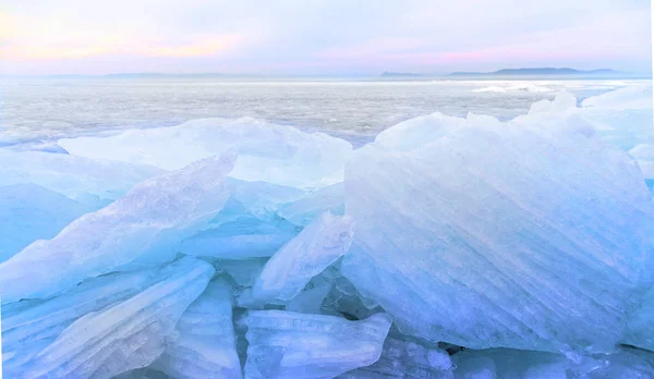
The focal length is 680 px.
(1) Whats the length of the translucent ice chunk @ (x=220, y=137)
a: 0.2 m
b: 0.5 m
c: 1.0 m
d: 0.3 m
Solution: c
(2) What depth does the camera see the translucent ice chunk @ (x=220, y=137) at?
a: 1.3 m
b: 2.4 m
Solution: b
